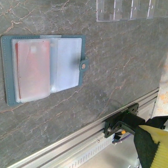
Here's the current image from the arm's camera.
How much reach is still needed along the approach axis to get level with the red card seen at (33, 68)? The forward distance from the fingertips along the approach axis to the red card seen at (33, 68) is 13.7 centimeters.
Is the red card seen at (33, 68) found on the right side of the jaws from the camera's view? No.
